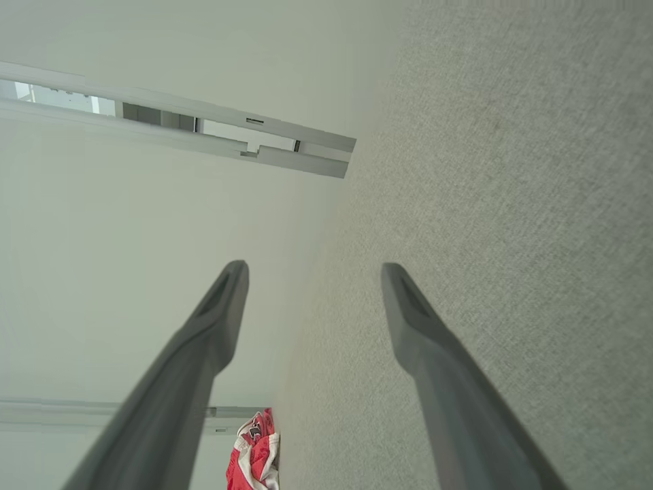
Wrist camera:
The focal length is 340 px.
(1) i need the depth for the surface at (309, 60)
Solution: 62.7 cm
(2) Guess how far the surface at (630, 390) is from the lens.
Solution: 11.8 cm
(3) Need the closer of the surface at (324, 271) and the surface at (105, 162) to the camera.
Solution: the surface at (324, 271)
(4) In this picture, how far from the camera is the surface at (375, 314)?
Solution: 28.4 cm
